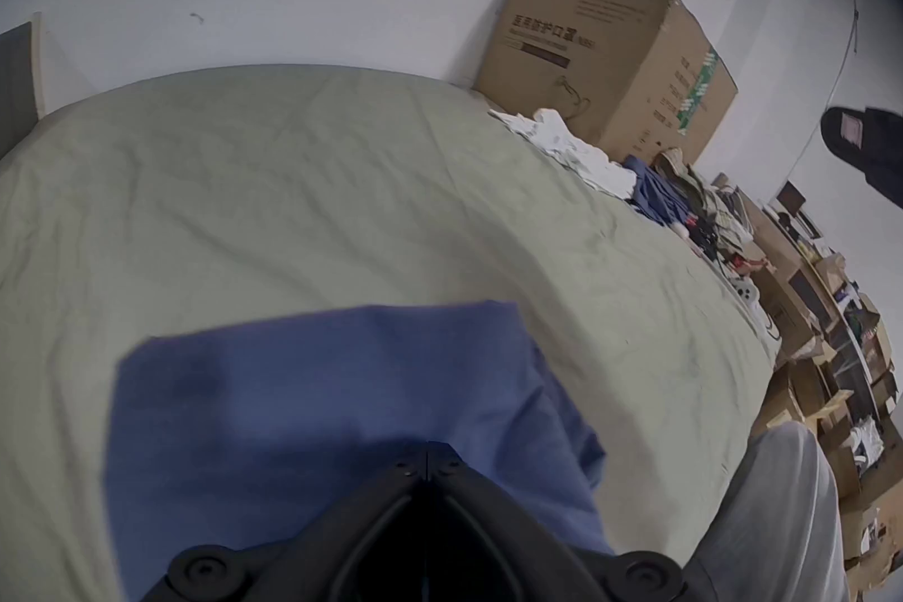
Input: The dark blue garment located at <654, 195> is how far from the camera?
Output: 23.0 in
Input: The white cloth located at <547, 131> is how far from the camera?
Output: 24.1 in
